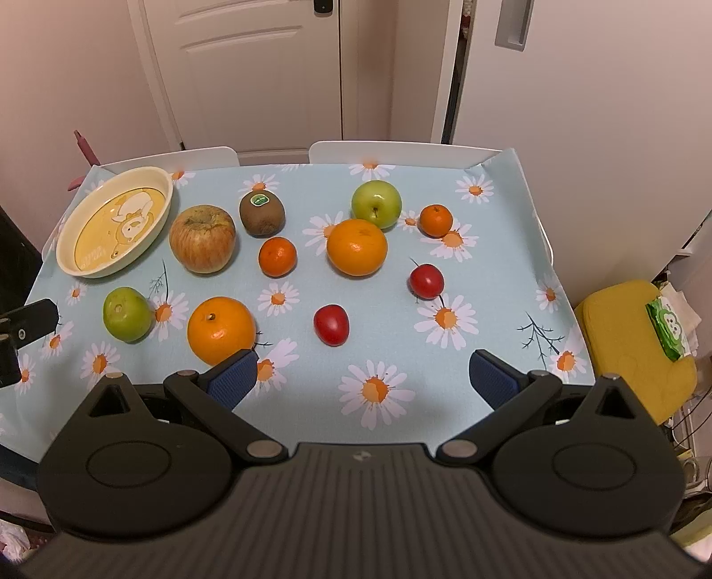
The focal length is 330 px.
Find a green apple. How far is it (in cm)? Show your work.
Pixel: (377, 204)
Edge pixels: (354, 192), (400, 212)
Size in the image = √((400 - 354)² + (212 - 192)²) = 50 px
True size ≈ 5.3 cm
Depth = focal length · true size / size in the image = 330 · 5.3 / 50 = 35.0 cm
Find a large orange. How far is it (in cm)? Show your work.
Pixel: (357, 248)
Edge pixels: (330, 232), (383, 262)
Size in the image = √((383 - 330)² + (262 - 232)²) = 61 px
True size ≈ 5.8 cm
Depth = focal length · true size / size in the image = 330 · 5.8 / 61 = 31.4 cm
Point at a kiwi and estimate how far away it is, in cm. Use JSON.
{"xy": [260, 208], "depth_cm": 34.5}
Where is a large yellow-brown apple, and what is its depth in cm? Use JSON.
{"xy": [201, 238], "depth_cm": 29.1}
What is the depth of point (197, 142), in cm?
133.6
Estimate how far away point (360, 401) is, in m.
0.262
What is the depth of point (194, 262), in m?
0.300
